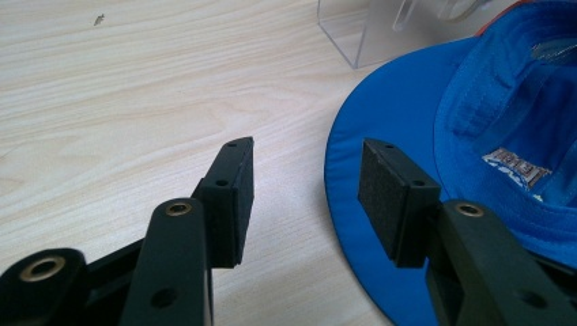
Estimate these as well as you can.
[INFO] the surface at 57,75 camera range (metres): 0.207
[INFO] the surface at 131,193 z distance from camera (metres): 0.162
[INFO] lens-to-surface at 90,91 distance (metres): 0.200
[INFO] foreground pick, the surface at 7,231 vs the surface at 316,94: surface at 7,231
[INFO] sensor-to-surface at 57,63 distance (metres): 0.214
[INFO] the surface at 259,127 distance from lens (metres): 0.190
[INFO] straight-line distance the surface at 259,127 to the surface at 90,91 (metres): 0.120
